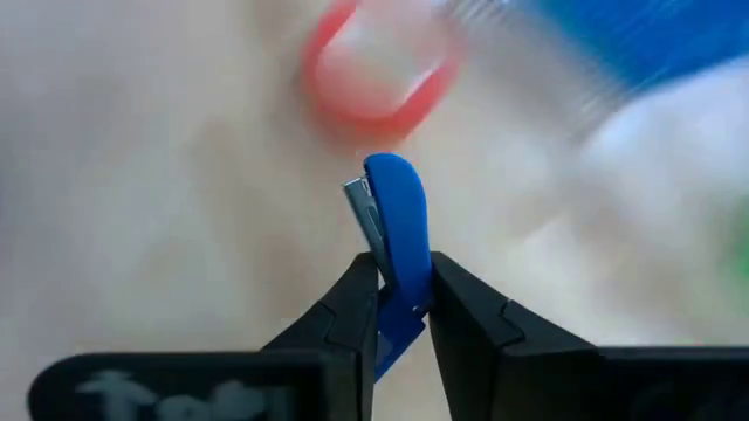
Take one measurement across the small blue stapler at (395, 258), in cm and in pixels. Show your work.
Real span ~ 4.9 cm
Opposite edges: (378, 153), (409, 343)
Span in pixels = sqrt((409 - 378)**2 + (343 - 153)**2) = 193 px
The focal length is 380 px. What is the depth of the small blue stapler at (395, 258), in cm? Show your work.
Distance from the camera = focal length * real span / span in pixels = 380 * 4.9 / 193 = 9.6 cm
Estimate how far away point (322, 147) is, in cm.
17.4
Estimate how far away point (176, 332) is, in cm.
13.8
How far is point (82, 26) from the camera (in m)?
0.16
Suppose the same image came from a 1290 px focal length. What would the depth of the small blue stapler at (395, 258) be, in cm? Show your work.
Distance from the camera = focal length * real span / span in pixels = 1290 * 4.9 / 193 = 32.8 cm
